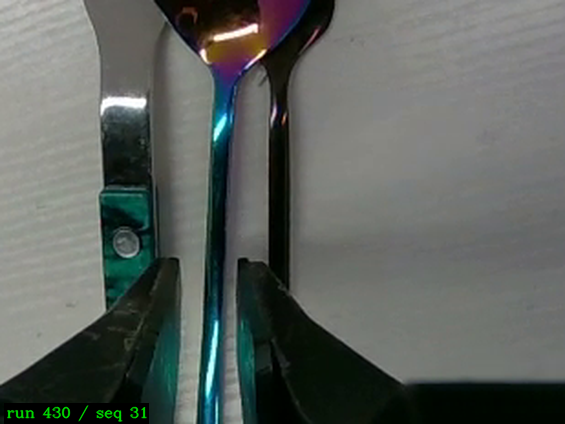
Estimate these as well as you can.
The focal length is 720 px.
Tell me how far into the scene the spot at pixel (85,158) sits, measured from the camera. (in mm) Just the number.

163

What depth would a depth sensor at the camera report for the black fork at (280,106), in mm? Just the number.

156

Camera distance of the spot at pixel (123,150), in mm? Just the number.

157

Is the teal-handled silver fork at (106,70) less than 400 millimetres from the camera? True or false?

True

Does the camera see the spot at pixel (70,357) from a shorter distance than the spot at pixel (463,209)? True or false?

True

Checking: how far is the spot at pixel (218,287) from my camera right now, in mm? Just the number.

167

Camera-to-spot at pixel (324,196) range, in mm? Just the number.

162

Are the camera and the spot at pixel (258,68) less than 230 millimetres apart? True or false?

True

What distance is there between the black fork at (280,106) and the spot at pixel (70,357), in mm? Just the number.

81

